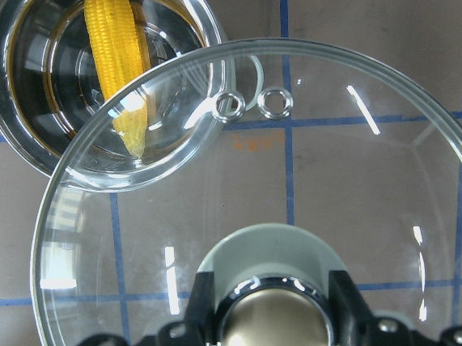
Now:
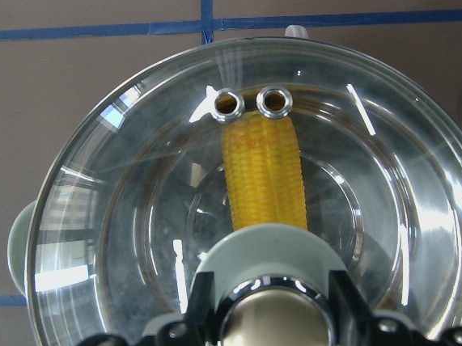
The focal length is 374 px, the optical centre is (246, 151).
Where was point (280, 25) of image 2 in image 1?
out of view
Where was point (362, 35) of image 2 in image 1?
out of view
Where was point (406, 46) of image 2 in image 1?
out of view
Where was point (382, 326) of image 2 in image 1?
on the gripper
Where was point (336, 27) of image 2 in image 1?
out of view
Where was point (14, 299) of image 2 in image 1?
out of view
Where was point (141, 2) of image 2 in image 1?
out of view
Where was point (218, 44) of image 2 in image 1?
out of view
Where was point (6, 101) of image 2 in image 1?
out of view
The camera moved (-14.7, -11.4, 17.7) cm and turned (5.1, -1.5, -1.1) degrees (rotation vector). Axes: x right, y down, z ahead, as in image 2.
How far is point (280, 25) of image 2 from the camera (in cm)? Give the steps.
In image 1: out of view, so can't triangulate
Depth: about 31.9 cm
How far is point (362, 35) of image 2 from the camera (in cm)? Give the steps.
In image 1: out of view, so can't triangulate
Depth: about 31.7 cm
